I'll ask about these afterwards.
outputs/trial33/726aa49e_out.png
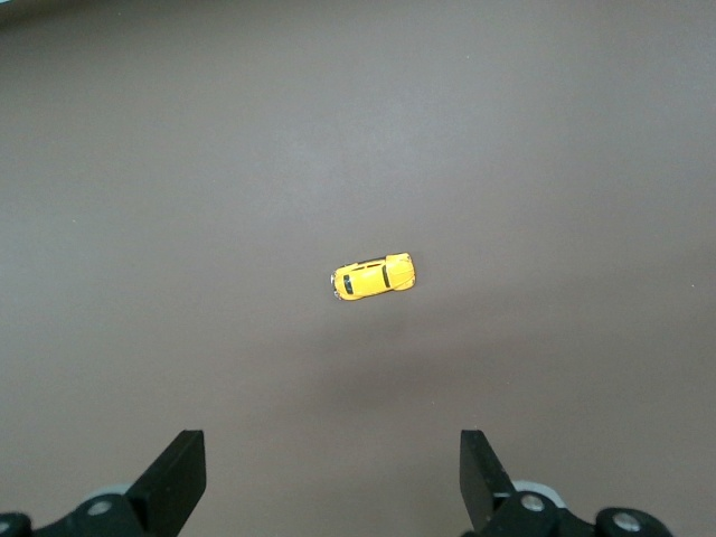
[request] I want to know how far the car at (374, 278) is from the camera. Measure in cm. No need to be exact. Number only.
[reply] 55
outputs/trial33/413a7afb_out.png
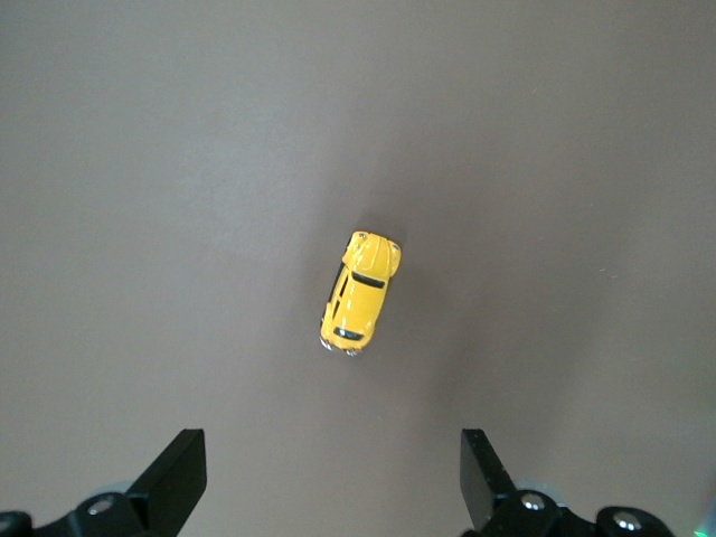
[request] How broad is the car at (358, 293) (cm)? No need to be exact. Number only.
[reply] 5
